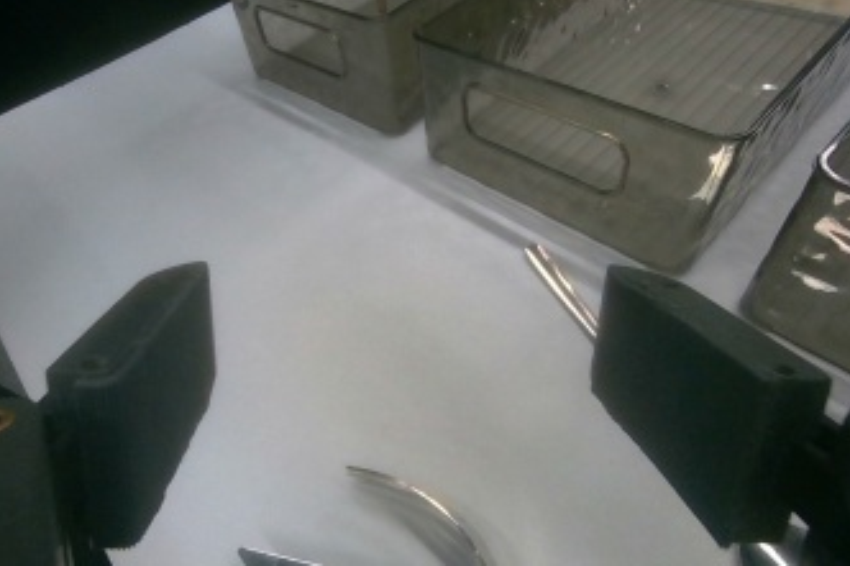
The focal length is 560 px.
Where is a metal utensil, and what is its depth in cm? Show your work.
Location: (421, 505)
Edges: (407, 529), (434, 498)
Size in pixels = √((434 − 407)² + (529 − 498)²) = 41 px
Physical size ≈ 1.4 cm
Distance from the camera = focal length × physical size ÷ size in pixels = 560 × 1.4 ÷ 41 = 19.1 cm
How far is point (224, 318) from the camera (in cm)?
27.2
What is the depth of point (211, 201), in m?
0.333
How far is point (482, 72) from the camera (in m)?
0.248
